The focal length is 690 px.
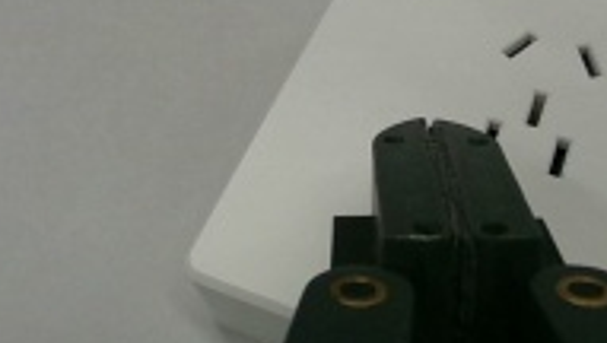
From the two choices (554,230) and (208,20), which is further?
(208,20)

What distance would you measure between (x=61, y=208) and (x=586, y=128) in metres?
0.113

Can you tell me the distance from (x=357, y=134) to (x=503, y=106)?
2.8cm

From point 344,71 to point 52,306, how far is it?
77 mm

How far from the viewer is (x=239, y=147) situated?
0.526 ft

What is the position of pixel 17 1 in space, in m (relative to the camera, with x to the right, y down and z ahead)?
(-0.080, -0.048, 0.200)

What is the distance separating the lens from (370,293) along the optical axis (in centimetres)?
7.4

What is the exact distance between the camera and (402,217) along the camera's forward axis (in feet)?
0.266

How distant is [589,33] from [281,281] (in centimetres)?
7.7

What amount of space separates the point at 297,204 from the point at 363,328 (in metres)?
0.058

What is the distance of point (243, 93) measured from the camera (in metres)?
0.169

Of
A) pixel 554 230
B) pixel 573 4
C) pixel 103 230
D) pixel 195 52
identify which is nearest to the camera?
pixel 554 230

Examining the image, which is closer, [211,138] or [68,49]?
[211,138]

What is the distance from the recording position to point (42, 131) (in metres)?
0.173

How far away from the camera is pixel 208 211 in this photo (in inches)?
6.03

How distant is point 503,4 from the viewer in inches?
5.43

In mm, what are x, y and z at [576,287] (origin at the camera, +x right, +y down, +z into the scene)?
(29, 12, 71)

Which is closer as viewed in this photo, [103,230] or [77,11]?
[103,230]

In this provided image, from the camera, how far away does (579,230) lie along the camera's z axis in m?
0.111

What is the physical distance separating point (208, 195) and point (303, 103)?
35 millimetres

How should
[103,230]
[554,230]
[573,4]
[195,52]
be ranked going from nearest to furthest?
[554,230] < [573,4] < [103,230] < [195,52]

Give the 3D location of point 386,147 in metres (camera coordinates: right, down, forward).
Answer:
(0.013, -0.004, 0.104)

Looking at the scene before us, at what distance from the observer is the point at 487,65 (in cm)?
13.1
